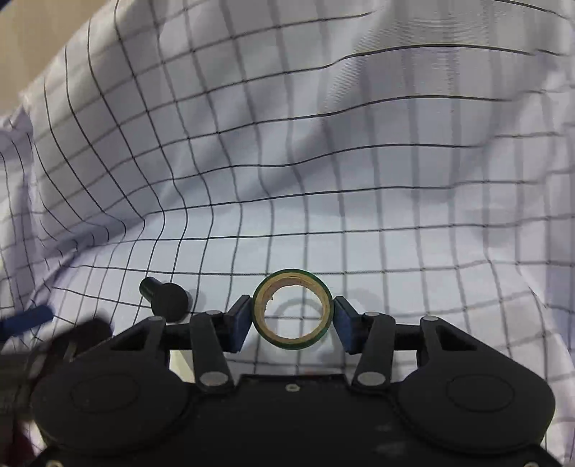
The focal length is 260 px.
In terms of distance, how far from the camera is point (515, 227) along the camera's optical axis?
0.157 meters

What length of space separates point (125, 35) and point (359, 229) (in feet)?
0.788

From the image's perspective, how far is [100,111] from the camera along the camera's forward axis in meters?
0.156

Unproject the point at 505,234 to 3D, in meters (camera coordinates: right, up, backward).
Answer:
(0.165, 0.001, -0.164)

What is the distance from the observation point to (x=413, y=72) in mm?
120

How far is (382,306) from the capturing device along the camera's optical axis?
185mm

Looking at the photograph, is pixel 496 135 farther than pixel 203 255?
No

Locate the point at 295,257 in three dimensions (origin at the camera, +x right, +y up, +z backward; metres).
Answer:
(0.000, -0.017, -0.217)

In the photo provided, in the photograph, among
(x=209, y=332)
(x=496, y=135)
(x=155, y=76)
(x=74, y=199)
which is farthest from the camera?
(x=74, y=199)

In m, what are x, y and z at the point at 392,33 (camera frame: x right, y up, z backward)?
(0.052, 0.108, -0.106)

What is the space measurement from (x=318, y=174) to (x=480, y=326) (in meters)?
0.167

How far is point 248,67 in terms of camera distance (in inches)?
5.85

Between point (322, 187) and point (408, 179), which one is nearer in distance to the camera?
point (408, 179)

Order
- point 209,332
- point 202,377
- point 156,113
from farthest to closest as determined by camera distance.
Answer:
point 156,113
point 209,332
point 202,377

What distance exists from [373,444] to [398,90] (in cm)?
16.1

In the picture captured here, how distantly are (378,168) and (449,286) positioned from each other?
105 mm

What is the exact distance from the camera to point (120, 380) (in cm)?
4.6

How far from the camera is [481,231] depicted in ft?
0.578

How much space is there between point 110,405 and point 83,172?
0.232 meters

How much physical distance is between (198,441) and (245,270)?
0.607ft

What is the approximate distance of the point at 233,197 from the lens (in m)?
0.222

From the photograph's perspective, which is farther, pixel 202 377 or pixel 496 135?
pixel 496 135

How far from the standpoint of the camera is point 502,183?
0.149 meters
